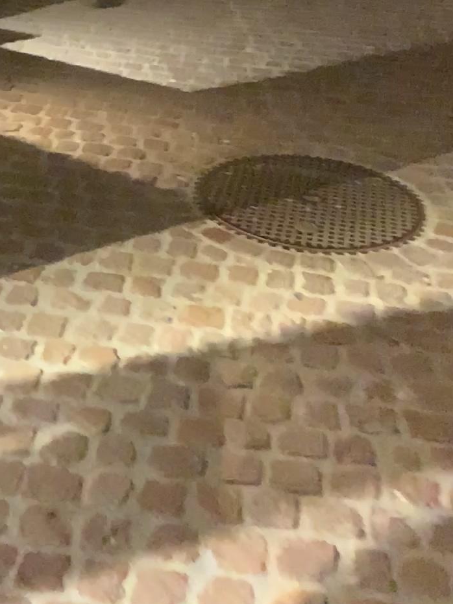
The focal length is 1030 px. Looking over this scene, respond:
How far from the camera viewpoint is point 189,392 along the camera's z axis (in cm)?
227

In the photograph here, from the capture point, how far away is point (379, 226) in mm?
3028

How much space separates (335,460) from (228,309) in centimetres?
59

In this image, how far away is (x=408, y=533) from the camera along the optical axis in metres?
1.93

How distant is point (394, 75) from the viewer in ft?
14.2

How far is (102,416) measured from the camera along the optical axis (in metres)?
2.17

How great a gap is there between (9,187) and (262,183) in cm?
79

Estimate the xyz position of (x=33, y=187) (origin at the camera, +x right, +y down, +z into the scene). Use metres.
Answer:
(-0.58, -0.34, 3.07)

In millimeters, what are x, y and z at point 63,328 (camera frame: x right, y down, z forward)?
(-383, 63, 2430)

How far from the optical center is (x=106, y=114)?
366cm

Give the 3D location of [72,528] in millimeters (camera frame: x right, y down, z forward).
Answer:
(-274, 399, 1880)

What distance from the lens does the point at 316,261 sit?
9.25 ft

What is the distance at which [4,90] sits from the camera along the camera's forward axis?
3801 millimetres

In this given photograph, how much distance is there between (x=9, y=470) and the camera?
2.00m
